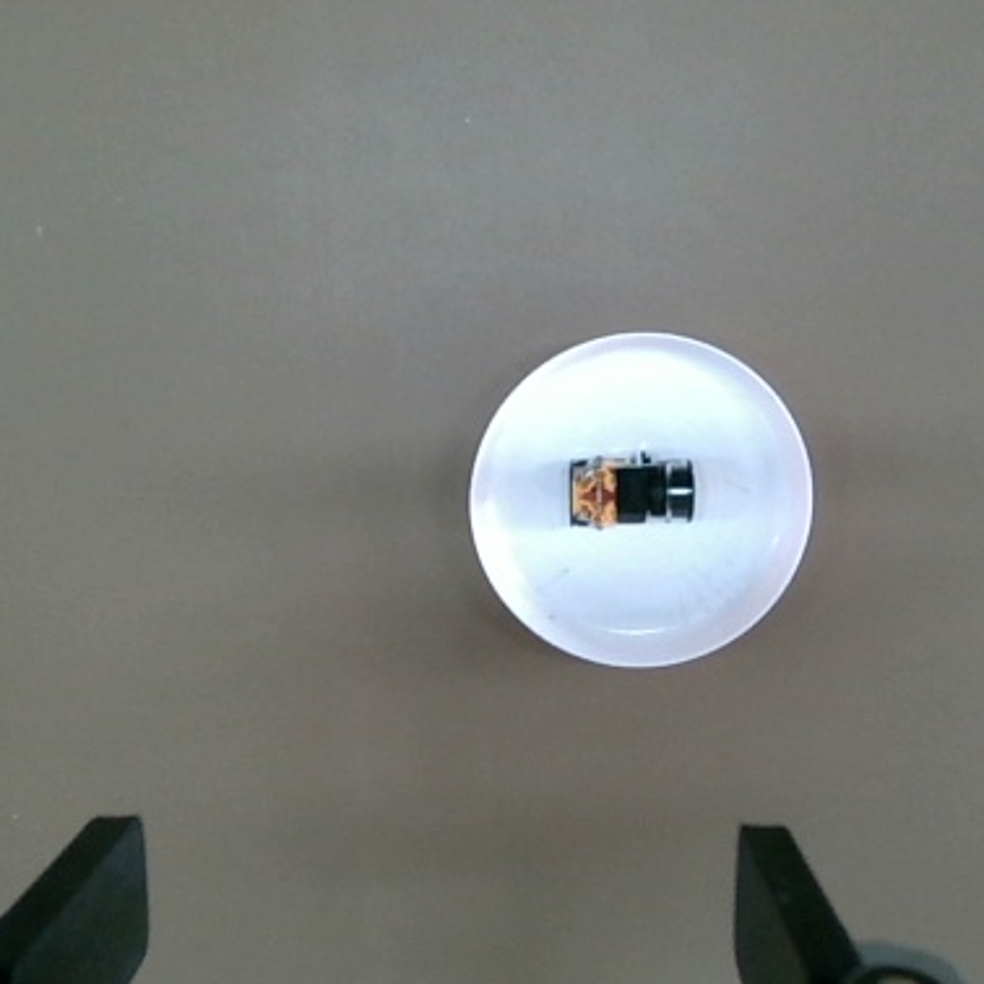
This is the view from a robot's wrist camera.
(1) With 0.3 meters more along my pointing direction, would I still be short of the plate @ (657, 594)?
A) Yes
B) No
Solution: A)
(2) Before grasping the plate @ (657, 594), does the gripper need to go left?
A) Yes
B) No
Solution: B)
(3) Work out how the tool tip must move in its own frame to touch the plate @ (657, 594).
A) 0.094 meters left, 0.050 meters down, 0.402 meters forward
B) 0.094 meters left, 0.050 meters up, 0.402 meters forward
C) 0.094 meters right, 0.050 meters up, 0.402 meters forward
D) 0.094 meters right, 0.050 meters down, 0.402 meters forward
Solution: D)
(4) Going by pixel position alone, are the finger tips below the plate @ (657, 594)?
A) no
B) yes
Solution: B)
